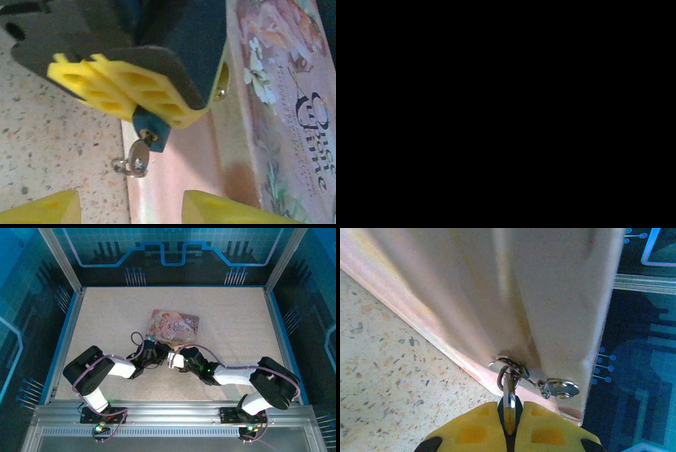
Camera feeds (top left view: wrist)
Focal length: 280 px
The gripper is lined up with the pink picture-printed tin seen at [281, 69] once it moves 8.6 cm to the right and 1.9 cm up.
The gripper is lined up with the padlock seen at [153, 129] once it moves 0.9 cm to the right and 1.5 cm up.
The gripper is lined up with the small grey key seen at [139, 156] once it moves 0.3 cm to the right and 0.5 cm up.
